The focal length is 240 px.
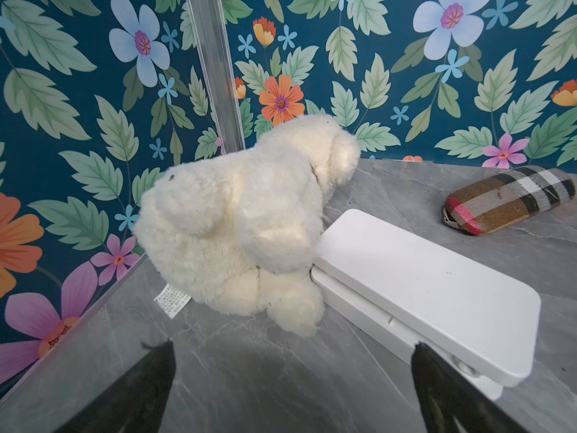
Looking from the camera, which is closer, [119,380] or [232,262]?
[119,380]

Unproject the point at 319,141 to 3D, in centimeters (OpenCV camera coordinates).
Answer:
(3.2, -7.4, 25.3)

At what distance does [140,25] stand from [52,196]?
0.709 feet

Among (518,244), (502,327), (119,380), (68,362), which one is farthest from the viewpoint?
(518,244)

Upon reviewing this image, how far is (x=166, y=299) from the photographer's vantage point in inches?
9.28

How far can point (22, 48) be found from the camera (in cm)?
21.1

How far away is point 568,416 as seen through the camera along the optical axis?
0.144 m

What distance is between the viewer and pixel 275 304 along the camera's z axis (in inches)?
7.41

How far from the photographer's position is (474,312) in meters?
0.145

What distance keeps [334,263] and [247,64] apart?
38.3 cm

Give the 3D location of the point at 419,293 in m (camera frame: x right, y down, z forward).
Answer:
(0.088, 0.048, 0.158)

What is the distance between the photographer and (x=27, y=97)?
21.7cm

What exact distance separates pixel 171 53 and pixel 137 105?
0.324 ft

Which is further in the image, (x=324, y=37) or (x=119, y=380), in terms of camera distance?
(x=324, y=37)

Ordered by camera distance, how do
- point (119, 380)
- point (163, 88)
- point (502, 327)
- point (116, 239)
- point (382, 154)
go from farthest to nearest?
point (382, 154) → point (163, 88) → point (116, 239) → point (502, 327) → point (119, 380)

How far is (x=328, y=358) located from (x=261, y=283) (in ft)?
0.241

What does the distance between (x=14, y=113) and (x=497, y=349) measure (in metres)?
0.385

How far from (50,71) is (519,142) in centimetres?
57.7

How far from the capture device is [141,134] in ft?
1.055

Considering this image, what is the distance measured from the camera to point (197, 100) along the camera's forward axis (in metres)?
0.408

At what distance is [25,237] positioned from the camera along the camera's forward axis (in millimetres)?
227

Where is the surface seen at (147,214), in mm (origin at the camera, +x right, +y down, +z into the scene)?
(-95, -1, 167)
